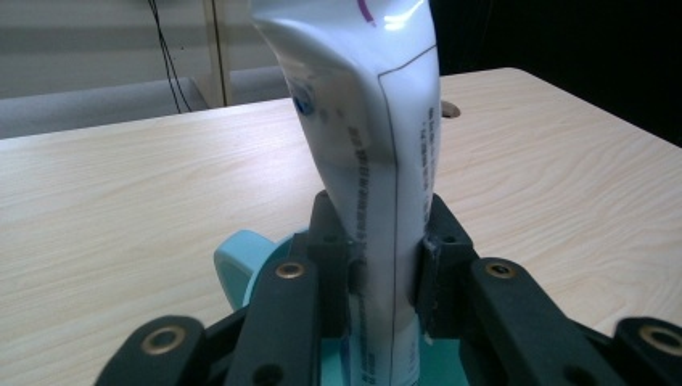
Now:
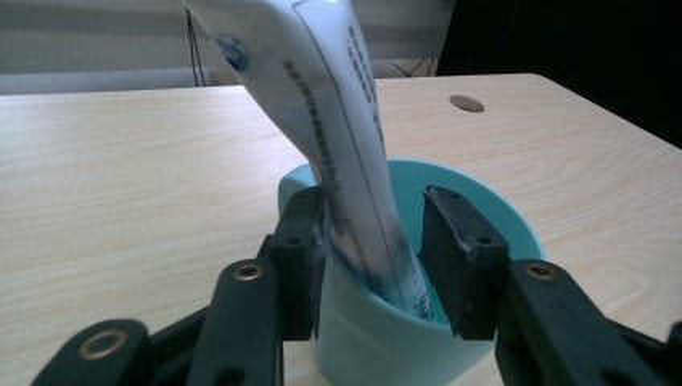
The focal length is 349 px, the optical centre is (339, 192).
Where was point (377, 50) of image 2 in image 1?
hidden
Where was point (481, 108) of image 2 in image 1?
[457, 112]
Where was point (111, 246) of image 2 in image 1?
[51, 317]
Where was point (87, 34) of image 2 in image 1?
[55, 54]
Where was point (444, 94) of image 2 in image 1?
hidden
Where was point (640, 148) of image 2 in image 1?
[622, 142]
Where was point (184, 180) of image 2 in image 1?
[136, 229]
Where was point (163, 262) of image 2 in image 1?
[108, 331]
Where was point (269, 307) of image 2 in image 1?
on the gripper
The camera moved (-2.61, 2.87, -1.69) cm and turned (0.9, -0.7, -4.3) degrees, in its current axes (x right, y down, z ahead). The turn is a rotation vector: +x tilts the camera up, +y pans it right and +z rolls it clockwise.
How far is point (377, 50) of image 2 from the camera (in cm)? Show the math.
Match in image 1: hidden, so can't triangulate
Estimated depth ~ 163.7 cm
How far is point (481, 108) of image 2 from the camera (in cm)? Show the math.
Match in image 1: (457, 112)
Lens distortion: small
Corrected for the turn = (457, 112) rotated by (-0.9, 0.7, 4.3) degrees = (467, 127)
Parallax in y = 127 - 108 = 19 px
Pixels from centre = 127 - 192 = -65 px
Depth = (focal length * move down - pixels from centre * move ahead) / parallax = (349 * 2.87 - (-65) * (-1.69)) / 19 = (1001.63 - 109.85) / 19 = 891.78 / 19 = 46.9 cm
